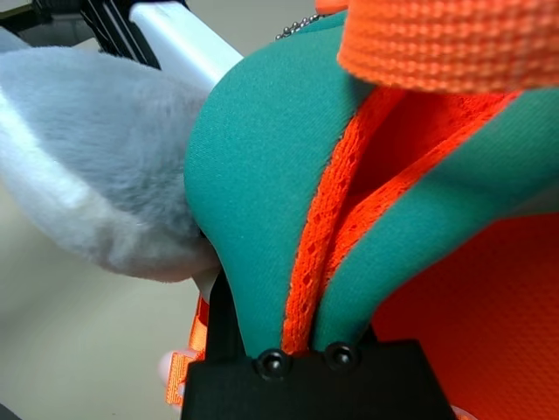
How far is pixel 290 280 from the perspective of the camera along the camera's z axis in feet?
0.22

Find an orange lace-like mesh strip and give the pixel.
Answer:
(327,246)

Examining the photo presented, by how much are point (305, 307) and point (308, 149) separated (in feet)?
0.10

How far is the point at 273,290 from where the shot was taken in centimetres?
6.9

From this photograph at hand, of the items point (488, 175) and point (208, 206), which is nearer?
point (488, 175)

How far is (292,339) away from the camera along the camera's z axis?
6.9cm

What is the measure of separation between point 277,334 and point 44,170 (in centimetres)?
6.0

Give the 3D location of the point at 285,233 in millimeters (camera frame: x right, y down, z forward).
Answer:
(2, 5, 67)

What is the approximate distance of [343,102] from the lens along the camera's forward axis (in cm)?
6.5

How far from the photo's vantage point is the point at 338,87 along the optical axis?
0.216 ft

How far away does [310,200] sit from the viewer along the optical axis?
6.5 centimetres

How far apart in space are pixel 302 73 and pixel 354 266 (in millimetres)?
40

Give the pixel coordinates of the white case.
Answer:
[184, 39]

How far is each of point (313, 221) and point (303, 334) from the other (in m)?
0.02

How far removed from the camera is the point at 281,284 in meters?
0.07

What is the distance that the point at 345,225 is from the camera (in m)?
0.07

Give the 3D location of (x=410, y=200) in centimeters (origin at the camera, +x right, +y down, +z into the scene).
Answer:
(2.4, -0.2, 6.1)
